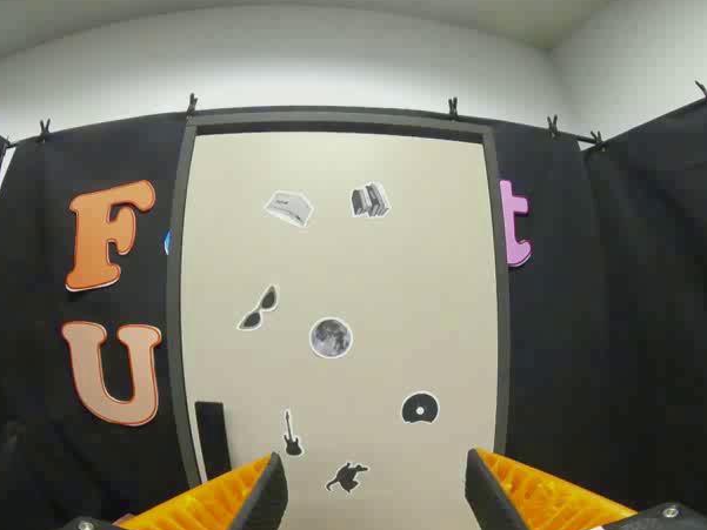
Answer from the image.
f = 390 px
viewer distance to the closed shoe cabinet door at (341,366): 37.3 cm
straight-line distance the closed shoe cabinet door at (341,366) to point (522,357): 86.1 cm
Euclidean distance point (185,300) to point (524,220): 105.7 cm
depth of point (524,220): 112.6 cm
